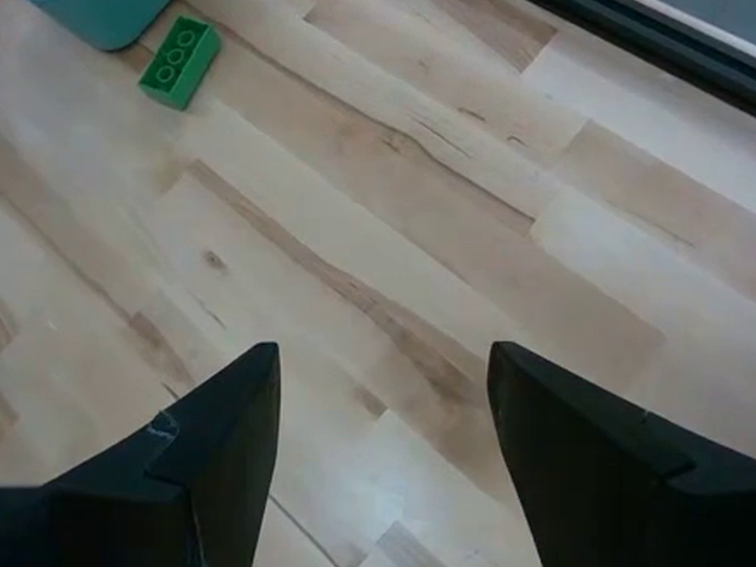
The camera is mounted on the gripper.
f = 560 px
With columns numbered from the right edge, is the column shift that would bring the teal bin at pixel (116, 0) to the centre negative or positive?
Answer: Negative
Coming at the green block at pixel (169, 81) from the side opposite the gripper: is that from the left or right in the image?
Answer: Left
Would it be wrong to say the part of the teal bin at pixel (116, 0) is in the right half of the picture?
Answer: Yes
